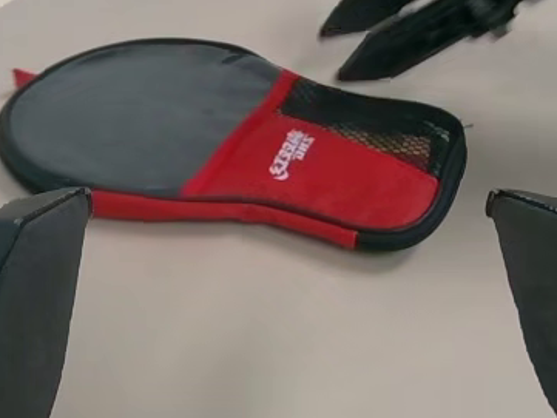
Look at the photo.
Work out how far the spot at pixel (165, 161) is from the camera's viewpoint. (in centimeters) About 35 centimeters.
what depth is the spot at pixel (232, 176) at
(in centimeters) About 34 centimeters.
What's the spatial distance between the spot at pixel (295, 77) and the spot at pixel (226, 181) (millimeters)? About 116 millimeters.
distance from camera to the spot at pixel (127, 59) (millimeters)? About 447 millimeters.
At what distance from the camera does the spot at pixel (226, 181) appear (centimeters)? About 34 centimeters.
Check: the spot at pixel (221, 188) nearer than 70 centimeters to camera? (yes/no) Yes.
